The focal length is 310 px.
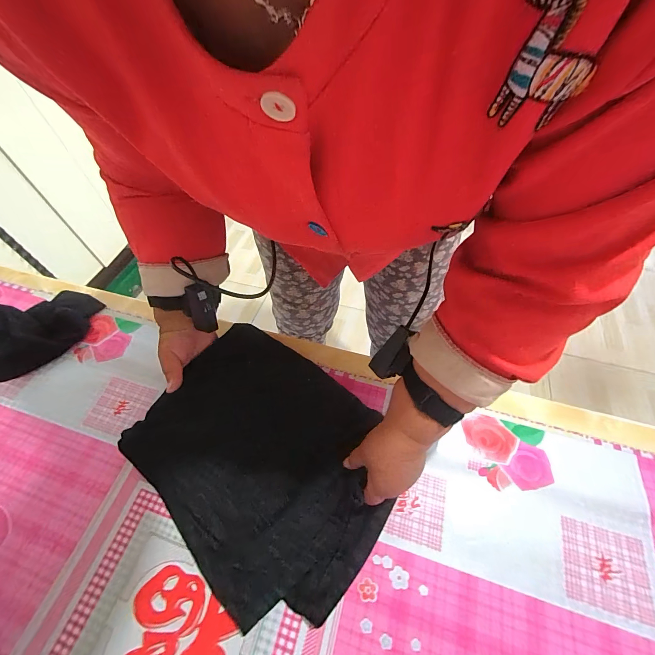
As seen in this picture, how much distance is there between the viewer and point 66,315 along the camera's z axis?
1.977ft

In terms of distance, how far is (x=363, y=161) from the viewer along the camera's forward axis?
0.625 ft

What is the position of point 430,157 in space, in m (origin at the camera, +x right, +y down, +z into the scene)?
(0.062, -0.103, 0.185)

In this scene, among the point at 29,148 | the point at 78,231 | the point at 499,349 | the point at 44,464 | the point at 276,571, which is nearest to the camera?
the point at 499,349

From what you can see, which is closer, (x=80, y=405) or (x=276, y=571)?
(x=276, y=571)

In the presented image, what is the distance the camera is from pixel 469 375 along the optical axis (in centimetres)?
28.5

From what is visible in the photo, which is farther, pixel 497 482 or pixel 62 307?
pixel 62 307

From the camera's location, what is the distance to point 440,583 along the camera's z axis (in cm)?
37.5

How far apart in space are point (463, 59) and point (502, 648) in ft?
1.77

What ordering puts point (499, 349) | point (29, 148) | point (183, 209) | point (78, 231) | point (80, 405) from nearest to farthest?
1. point (499, 349)
2. point (183, 209)
3. point (80, 405)
4. point (29, 148)
5. point (78, 231)

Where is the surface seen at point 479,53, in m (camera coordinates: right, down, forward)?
(0.069, -0.124, 0.139)

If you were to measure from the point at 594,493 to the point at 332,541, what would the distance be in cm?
35.9

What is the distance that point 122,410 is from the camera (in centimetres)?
51.1

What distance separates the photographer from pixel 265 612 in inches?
14.18

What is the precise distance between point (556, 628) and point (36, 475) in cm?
71.8

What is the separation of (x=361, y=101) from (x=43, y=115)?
138.4 centimetres

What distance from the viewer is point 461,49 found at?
0.14 metres

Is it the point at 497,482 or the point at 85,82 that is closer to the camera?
the point at 85,82

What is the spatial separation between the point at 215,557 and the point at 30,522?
0.902ft

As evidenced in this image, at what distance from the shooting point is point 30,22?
15.6cm

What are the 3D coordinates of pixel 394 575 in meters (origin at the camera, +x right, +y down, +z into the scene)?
(0.084, 0.308, 0.381)

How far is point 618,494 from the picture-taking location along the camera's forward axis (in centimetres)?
41.0

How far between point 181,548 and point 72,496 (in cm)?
18.3
